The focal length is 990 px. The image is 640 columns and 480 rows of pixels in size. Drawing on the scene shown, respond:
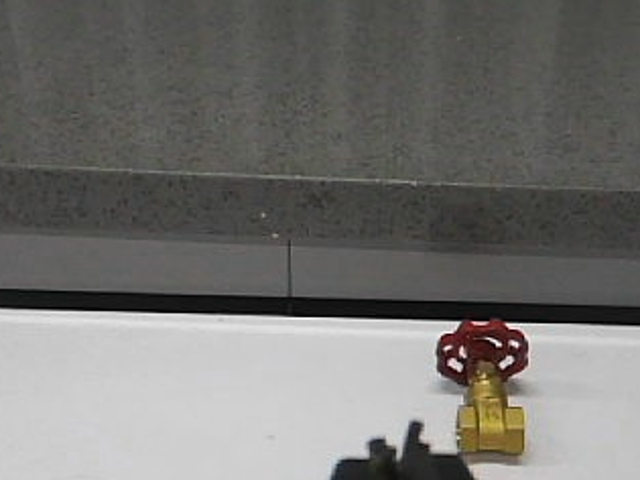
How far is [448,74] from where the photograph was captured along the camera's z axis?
0.75m

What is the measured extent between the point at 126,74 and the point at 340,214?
227mm

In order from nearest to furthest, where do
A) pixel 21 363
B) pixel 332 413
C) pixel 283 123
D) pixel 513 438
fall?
1. pixel 513 438
2. pixel 332 413
3. pixel 21 363
4. pixel 283 123

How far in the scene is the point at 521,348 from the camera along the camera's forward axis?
551mm

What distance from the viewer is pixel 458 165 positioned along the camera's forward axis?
60.0 centimetres

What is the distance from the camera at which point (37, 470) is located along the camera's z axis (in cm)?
50.8

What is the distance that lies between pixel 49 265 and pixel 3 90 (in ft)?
0.46

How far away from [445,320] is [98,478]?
238 mm

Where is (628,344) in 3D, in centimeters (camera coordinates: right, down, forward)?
(19.1, 6.5, 60.3)

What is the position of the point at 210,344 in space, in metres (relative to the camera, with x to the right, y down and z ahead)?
(-0.066, 0.063, 0.607)

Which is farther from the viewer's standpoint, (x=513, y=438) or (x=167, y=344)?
(x=167, y=344)

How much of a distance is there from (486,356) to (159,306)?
0.22m

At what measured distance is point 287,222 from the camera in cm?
59.9

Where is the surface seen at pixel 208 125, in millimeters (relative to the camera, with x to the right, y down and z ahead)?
(-71, -73, 651)

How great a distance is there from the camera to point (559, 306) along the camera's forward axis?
620 mm

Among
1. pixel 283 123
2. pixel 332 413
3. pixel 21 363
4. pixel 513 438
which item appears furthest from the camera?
pixel 283 123

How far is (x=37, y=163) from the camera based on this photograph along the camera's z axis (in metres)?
0.59

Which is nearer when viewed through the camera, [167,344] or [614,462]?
[614,462]

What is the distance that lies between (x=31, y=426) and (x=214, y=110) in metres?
0.24

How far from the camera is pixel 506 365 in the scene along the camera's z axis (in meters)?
0.56

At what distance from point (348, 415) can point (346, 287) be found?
4.14 inches

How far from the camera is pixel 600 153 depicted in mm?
621

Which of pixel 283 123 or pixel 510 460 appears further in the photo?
pixel 283 123
